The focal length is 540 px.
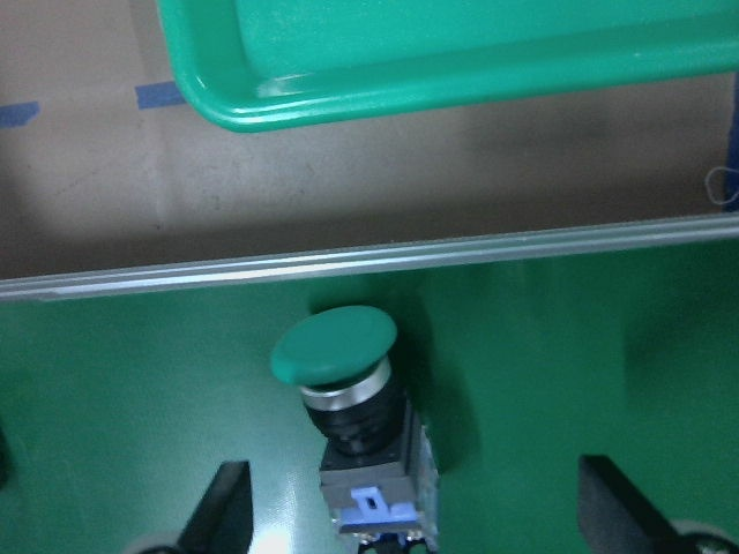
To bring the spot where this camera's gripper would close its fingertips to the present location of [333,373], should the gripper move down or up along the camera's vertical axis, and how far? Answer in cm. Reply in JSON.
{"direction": "up", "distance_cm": 3.0}

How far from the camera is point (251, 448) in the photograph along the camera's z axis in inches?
7.95

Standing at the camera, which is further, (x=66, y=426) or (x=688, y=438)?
(x=66, y=426)

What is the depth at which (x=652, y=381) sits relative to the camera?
16.9 centimetres

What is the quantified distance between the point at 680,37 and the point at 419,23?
0.093m

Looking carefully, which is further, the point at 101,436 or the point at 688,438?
the point at 101,436

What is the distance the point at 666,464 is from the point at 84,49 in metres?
0.284

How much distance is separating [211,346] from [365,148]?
10.4 cm

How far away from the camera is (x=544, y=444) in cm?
18.1

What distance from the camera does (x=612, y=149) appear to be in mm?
215

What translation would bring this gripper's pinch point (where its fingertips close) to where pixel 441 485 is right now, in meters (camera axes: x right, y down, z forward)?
(0.013, 0.017, 0.033)

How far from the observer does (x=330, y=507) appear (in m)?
0.166

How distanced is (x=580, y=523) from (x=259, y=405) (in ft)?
0.366

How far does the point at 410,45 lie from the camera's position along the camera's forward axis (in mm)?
213

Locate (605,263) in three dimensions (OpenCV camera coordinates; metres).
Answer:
(0.070, -0.004, 0.161)

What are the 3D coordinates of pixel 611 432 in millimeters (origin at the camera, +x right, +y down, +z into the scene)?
(79, 51, 176)

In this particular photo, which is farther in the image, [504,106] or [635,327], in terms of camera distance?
[504,106]

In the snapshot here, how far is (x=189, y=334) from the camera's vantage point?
19.2 centimetres

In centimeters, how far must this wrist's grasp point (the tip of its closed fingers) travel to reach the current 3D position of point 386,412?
1.8

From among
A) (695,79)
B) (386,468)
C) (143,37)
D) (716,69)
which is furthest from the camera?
(143,37)

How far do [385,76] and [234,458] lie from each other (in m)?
0.156

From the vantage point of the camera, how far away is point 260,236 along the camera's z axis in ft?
0.820

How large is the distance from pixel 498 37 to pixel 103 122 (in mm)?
177

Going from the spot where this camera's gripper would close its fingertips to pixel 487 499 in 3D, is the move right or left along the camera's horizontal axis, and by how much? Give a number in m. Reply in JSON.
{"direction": "right", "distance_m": 0.030}

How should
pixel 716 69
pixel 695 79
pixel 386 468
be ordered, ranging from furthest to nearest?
pixel 695 79, pixel 716 69, pixel 386 468

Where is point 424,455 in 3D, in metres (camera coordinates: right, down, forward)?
(0.017, 0.058, 0.175)

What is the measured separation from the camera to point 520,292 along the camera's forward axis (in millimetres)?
167
